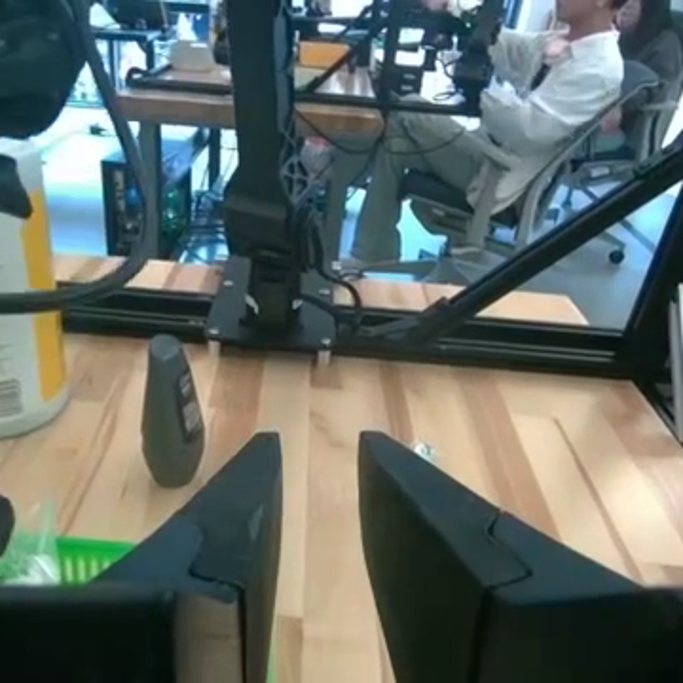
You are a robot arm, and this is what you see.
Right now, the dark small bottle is 0.312 meters from the gripper tips.
